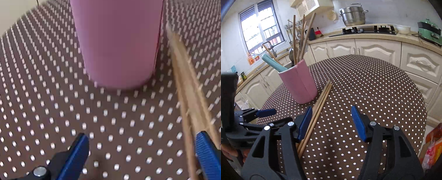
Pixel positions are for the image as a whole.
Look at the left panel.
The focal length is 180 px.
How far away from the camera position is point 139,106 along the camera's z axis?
163mm

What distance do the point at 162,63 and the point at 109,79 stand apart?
0.213 feet

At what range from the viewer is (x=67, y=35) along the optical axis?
237mm

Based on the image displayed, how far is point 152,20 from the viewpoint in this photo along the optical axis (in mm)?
124

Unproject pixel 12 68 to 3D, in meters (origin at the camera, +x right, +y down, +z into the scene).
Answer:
(-0.132, -0.027, 0.211)

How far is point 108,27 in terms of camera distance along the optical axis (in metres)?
0.13

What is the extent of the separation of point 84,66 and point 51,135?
0.277 ft

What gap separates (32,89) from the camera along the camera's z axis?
0.613ft

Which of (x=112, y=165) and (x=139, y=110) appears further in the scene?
(x=139, y=110)

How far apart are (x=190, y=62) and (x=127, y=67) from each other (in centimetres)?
8.4

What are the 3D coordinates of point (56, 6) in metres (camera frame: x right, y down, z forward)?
(-0.105, -0.151, 0.296)

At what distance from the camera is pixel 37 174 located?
77 mm

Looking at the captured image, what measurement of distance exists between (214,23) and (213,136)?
0.654ft

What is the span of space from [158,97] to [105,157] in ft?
0.25

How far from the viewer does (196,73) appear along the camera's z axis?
0.590 feet

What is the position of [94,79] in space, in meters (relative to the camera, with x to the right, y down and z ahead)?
(-0.016, -0.011, 0.182)

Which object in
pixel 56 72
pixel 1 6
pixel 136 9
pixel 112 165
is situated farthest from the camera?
pixel 1 6

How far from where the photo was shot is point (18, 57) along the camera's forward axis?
0.22m

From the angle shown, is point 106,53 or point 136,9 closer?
point 136,9

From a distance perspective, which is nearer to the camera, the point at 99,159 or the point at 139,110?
the point at 99,159

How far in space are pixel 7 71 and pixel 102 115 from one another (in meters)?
0.15

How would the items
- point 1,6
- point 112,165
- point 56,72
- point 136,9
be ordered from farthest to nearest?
point 1,6
point 56,72
point 112,165
point 136,9

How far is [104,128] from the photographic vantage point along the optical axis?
0.16 metres
